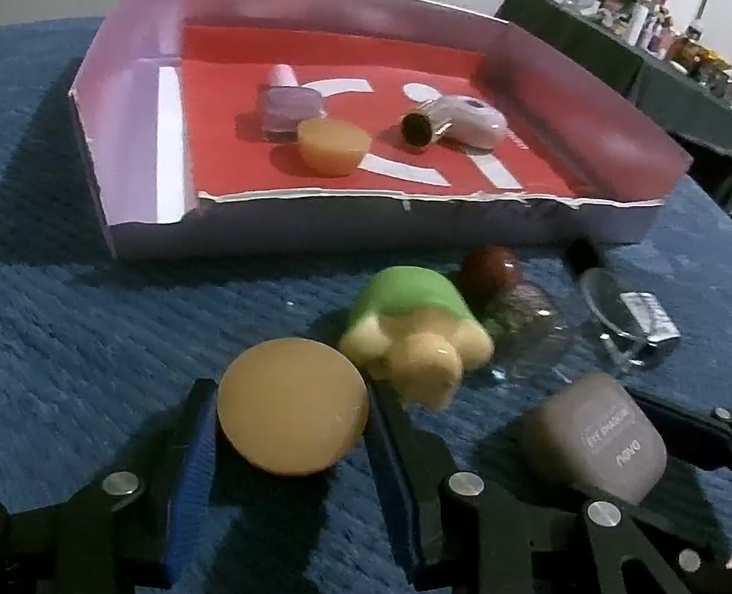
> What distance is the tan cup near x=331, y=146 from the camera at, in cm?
21.6 centimeters.
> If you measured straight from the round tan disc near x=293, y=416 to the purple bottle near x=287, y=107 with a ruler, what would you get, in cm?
18.1 centimeters.
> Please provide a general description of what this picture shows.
The picture shows a black gripper at a round tan object on a blue textured cloth, with a green-backed toy turtle and other small items nearby and a lilac-walled tray with a red floor behind them.
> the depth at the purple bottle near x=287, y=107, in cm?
23.5 centimeters.
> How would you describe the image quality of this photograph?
The image is somewhat soft and grainy, although the main objects remain visible.
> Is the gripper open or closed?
The gripper is partly open, with its jaws on either side of a round object.
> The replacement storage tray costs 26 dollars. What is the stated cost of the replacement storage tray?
26 dollars
